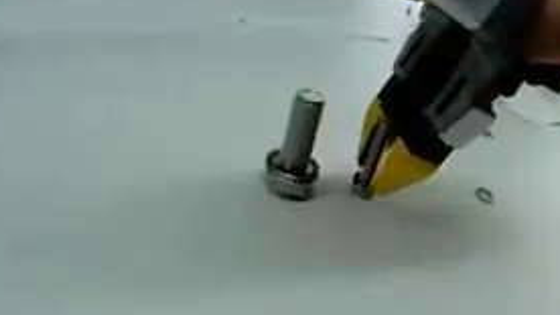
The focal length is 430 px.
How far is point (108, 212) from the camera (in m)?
0.248
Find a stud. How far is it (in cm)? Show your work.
Position in the image: (303, 131)
Opposite edges: (289, 197), (298, 92)
Apparent span = √((298 - 289)² + (197 - 92)²) = 105 px
Physical span ≈ 6.7 cm
Depth = focal length × physical span / apparent span = 430 × 6.7 / 105 = 27.4 cm
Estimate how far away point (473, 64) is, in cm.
19.8
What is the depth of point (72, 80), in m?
0.377
